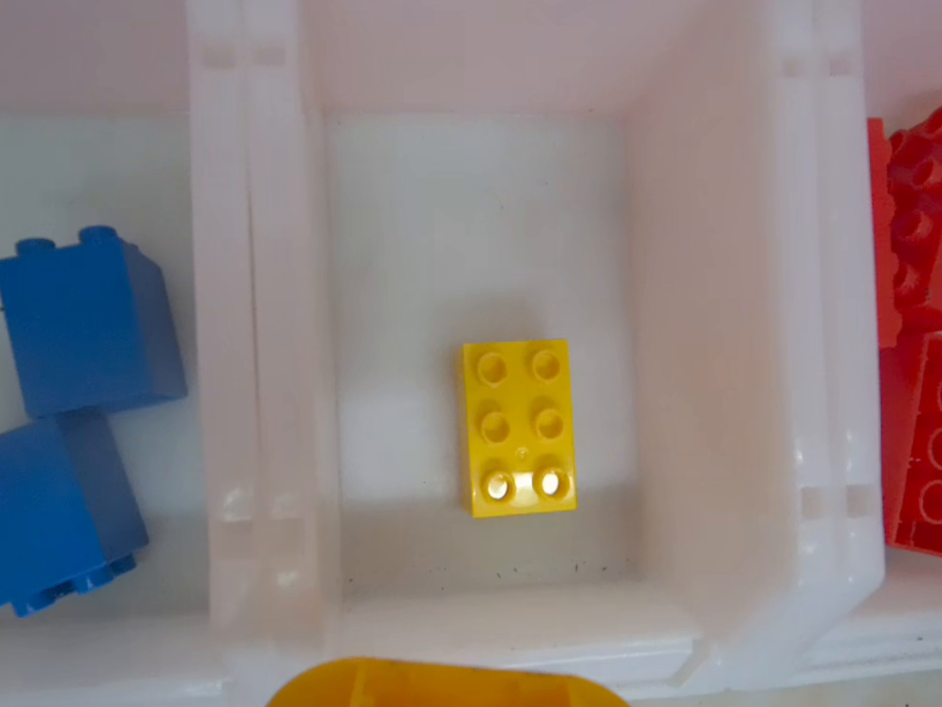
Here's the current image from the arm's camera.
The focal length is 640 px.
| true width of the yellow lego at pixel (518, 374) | 32 millimeters |
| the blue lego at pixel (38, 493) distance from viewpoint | 162 millimeters |
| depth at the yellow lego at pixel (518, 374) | 186 millimeters |
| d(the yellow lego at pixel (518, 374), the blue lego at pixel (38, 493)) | 130 millimeters |
